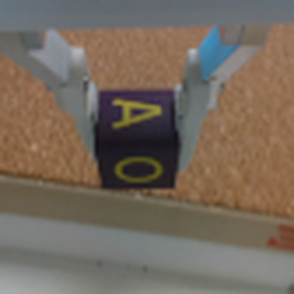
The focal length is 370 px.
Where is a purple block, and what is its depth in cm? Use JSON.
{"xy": [138, 141], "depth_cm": 17.9}
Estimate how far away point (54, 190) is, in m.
0.23
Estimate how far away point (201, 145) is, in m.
0.27
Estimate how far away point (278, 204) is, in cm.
24.1
